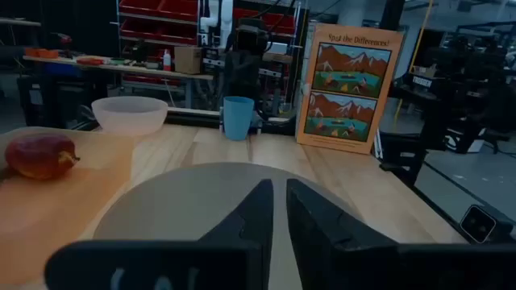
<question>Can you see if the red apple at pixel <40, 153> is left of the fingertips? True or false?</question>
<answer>true</answer>
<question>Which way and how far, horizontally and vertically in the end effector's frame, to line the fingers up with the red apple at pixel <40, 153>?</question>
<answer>left 33 cm; down 8 cm</answer>
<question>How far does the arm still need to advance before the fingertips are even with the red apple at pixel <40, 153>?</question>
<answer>about 25 cm</answer>
